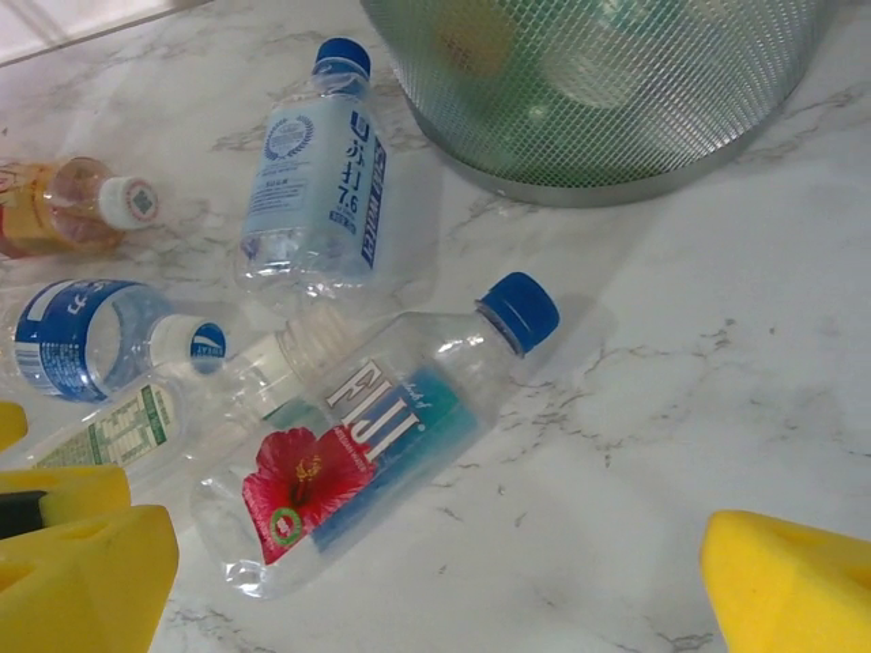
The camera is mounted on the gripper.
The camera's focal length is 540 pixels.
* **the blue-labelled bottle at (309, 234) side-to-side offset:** Left: 5.9 centimetres
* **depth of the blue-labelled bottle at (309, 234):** 23.9 centimetres
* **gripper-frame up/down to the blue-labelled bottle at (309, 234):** Up: 1.1 centimetres
